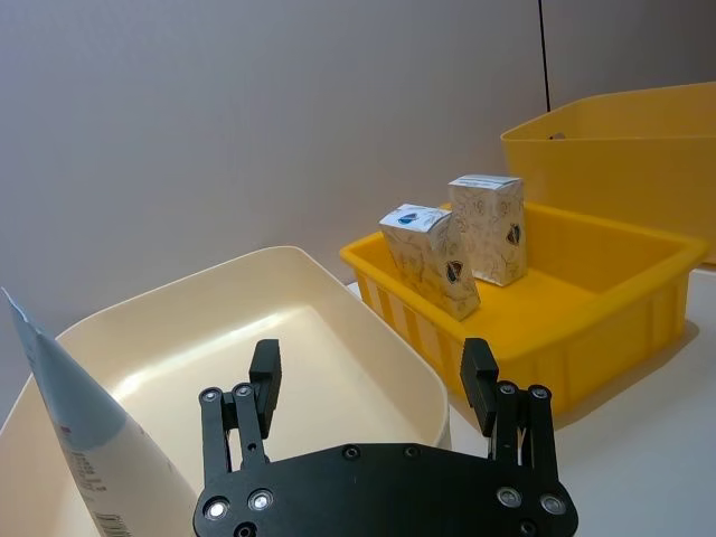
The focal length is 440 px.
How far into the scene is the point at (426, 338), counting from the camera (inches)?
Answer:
12.9 inches
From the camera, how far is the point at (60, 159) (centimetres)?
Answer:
38.0 centimetres
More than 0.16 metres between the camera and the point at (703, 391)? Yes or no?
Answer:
yes
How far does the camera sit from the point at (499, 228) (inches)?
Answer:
15.7 inches
